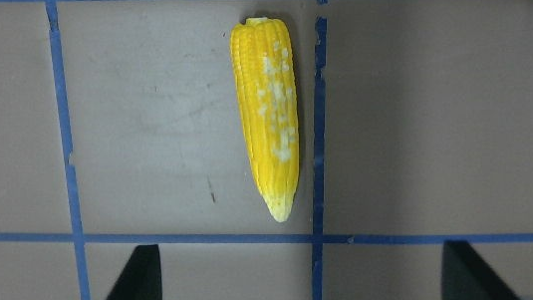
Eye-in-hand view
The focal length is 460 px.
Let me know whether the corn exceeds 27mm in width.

Yes.

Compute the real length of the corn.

close to 186mm

